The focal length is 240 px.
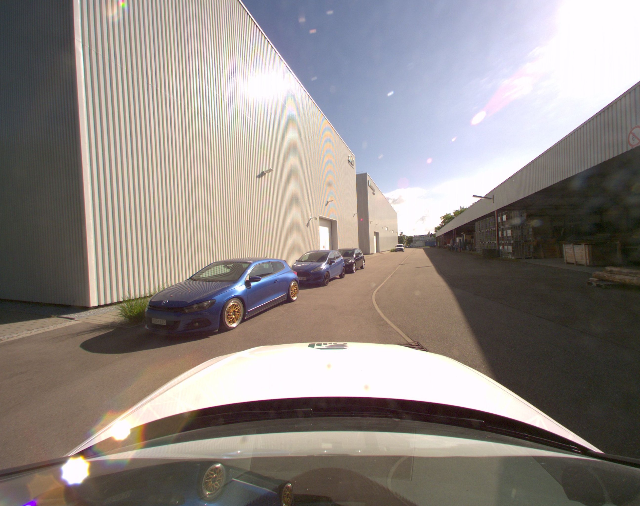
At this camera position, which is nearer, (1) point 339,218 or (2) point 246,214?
(2) point 246,214

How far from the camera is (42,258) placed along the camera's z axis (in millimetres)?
7437

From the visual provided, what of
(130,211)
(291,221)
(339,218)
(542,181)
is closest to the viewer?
(130,211)

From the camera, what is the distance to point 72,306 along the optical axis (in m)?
7.26

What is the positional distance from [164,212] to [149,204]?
1.77ft

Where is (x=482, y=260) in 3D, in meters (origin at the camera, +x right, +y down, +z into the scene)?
(12.16, 0.64, 18.44)

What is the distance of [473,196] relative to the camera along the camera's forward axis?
67.5 ft

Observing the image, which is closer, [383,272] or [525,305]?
[525,305]

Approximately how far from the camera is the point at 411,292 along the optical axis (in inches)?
300

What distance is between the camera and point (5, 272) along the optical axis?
847cm

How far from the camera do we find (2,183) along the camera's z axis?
8.28 meters

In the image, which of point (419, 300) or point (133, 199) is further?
point (133, 199)

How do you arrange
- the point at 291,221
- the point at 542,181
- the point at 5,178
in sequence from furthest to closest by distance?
the point at 291,221, the point at 542,181, the point at 5,178

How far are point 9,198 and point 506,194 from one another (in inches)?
1019

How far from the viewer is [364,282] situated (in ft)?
35.1

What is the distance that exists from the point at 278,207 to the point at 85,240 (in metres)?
9.90

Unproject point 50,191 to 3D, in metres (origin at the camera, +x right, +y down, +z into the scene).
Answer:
(-8.18, -1.77, 7.16)

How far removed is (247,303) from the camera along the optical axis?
535 cm

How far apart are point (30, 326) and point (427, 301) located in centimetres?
937

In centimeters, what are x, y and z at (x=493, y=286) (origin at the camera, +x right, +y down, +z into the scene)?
(529, 108, 751)

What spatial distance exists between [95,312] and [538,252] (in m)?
23.0

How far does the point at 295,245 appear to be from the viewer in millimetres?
17262

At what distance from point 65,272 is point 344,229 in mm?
23970
